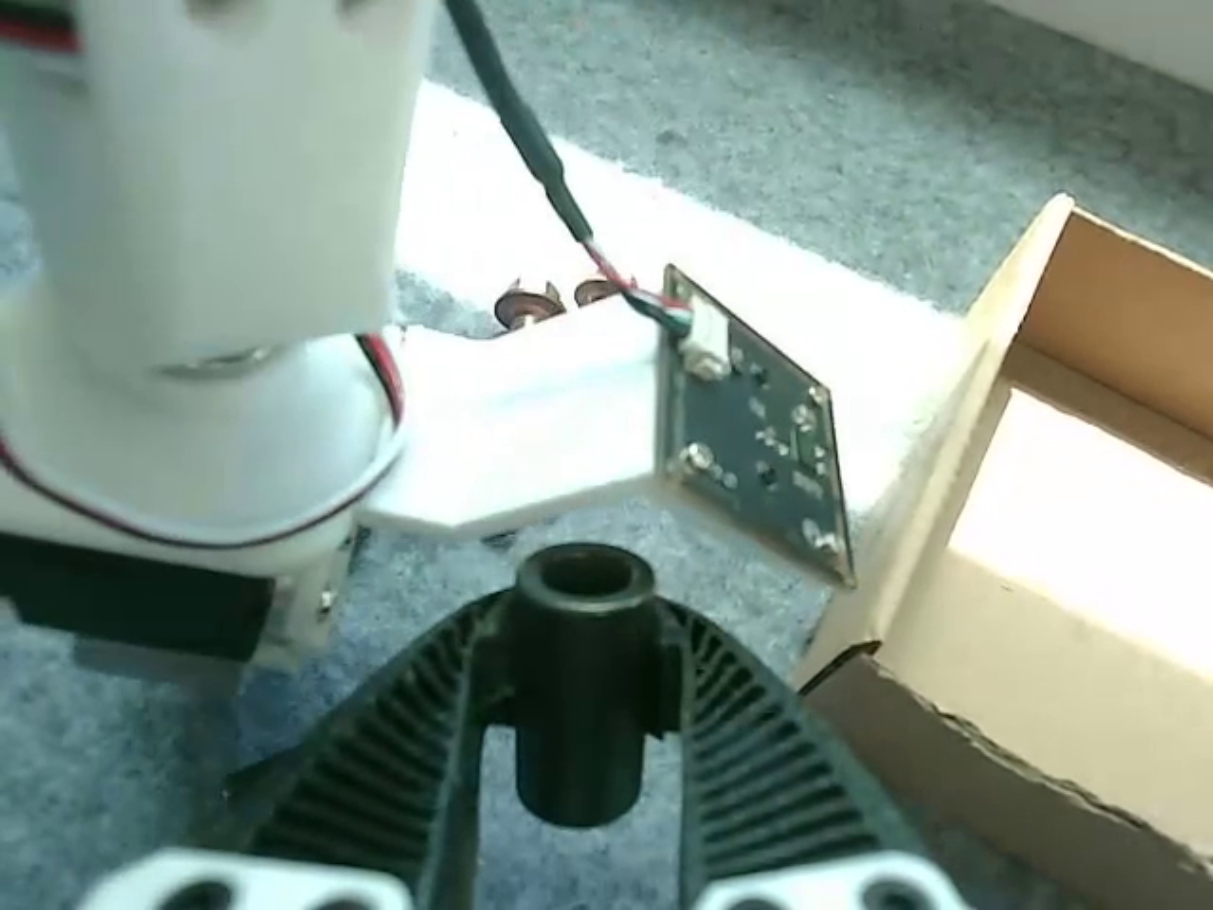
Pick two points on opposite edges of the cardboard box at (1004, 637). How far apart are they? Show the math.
Actual size: about 15.1 cm
Edge pixels: (1004, 264), (1004, 848)
Apparent size = 848 - 264 = 584 px
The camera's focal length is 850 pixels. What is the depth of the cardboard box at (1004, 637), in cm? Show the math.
Distance = focal length * actual size / apparent size = 850 * 15.1 / 584 = 22.0 cm
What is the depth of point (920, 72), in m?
0.347
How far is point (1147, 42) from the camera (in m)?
0.370
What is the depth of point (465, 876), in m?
0.085
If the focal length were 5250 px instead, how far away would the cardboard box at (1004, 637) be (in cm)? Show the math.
Distance = focal length * actual size / apparent size = 5250 * 15.1 / 584 = 135.7 cm
